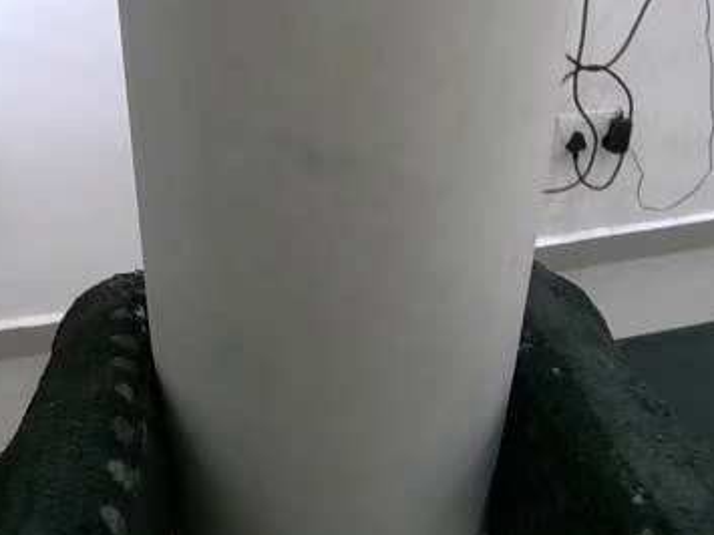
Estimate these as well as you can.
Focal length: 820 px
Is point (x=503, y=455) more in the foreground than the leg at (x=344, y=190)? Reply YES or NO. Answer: NO.
